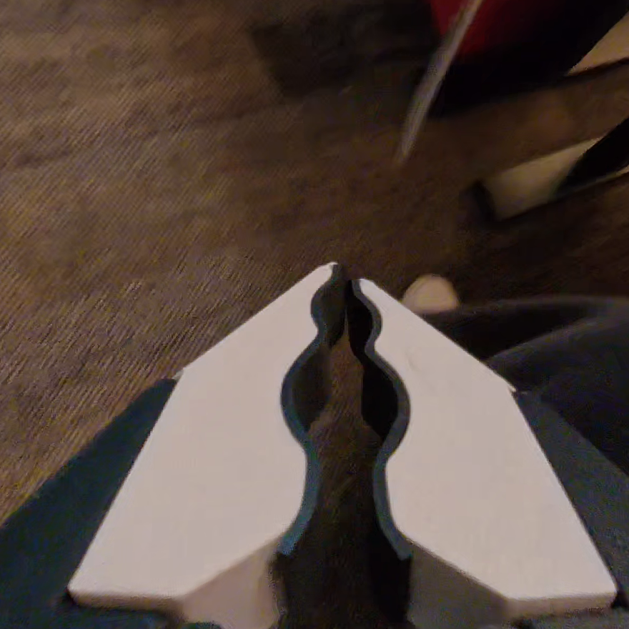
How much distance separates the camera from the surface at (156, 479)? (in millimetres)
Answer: 80 mm
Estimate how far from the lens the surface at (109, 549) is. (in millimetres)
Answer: 71 mm
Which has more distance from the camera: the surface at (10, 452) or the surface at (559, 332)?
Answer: the surface at (10, 452)
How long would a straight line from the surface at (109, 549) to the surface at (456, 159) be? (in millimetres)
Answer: 924 mm
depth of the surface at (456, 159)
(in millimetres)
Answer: 915 mm
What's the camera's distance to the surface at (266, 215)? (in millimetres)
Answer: 805 mm
